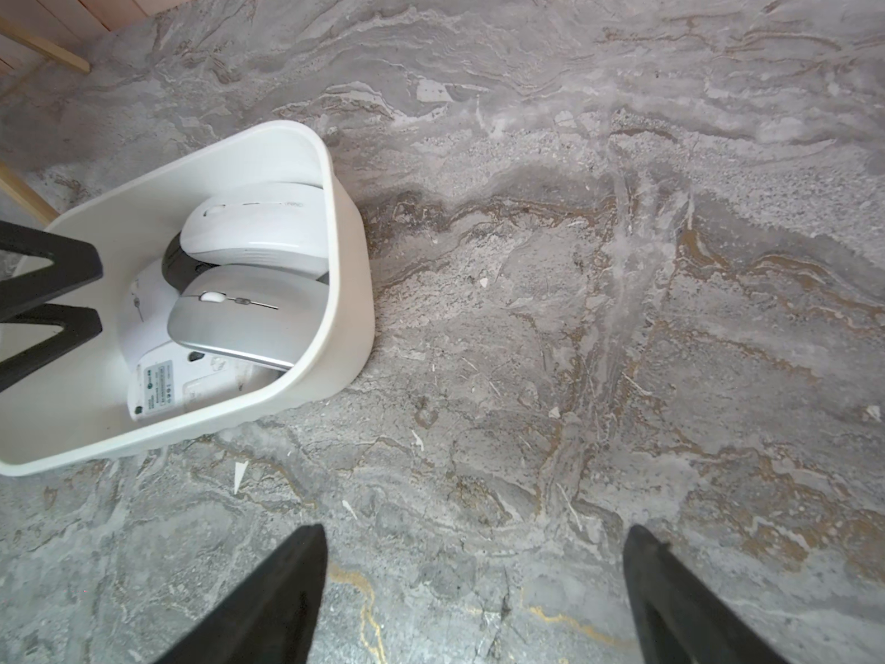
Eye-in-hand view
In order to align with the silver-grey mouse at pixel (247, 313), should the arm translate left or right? left
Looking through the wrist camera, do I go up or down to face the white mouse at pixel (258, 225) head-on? up
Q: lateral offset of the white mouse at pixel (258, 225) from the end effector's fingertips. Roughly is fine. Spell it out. five inches to the left
